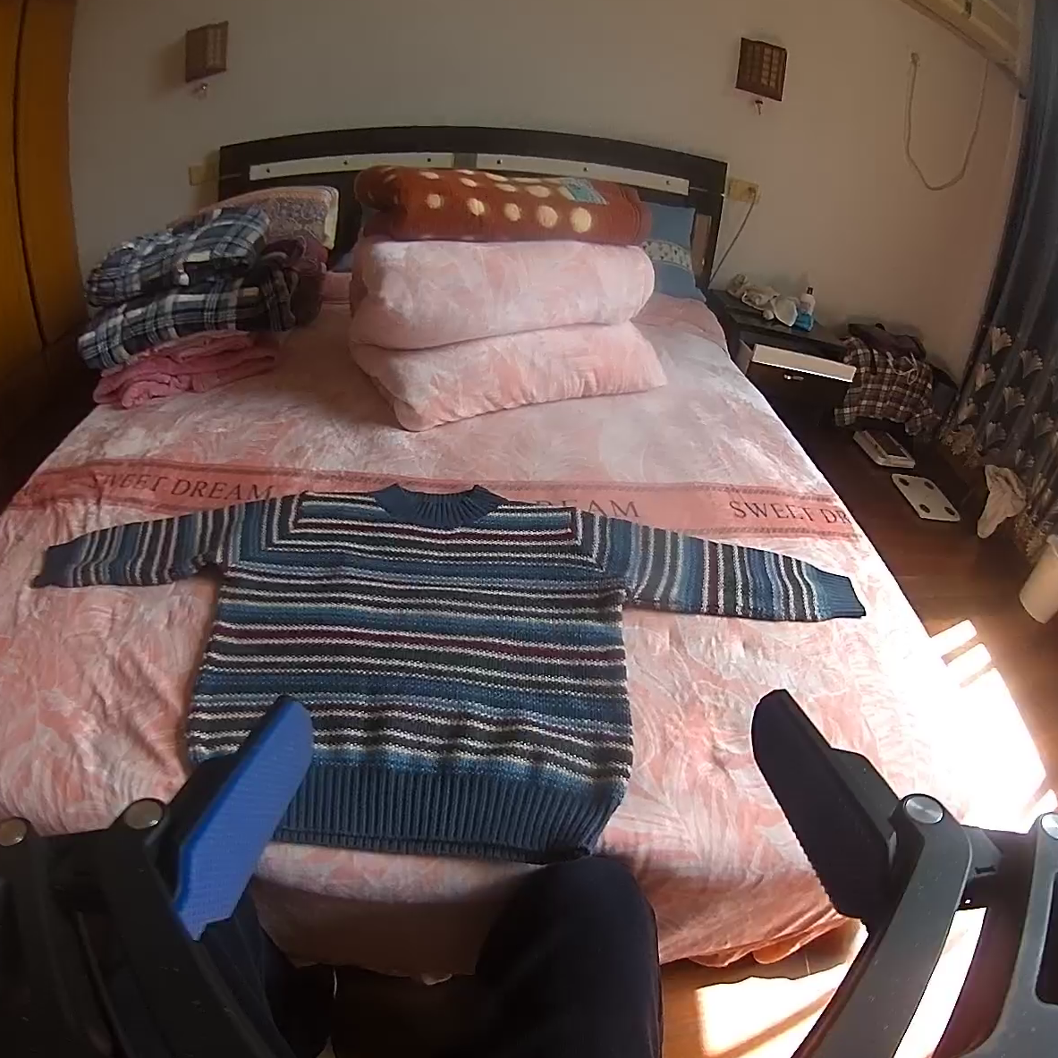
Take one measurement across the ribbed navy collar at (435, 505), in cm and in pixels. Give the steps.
Physical span: about 17.5 cm
Endpoints: (380, 505), (496, 507)
Span in pixels = sqrt((496 - 380)^2 + (507 - 505)^2) = 116 px
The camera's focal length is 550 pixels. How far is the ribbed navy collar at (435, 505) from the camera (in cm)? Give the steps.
Depth = focal length * physical span / span in pixels = 550 * 17.5 / 116 = 83.0 cm
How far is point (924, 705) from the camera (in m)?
0.612
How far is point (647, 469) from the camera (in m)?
0.976
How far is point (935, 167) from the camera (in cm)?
156.5
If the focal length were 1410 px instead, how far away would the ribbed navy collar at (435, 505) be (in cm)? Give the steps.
Depth = focal length * physical span / span in pixels = 1410 * 17.5 / 116 = 212.7 cm
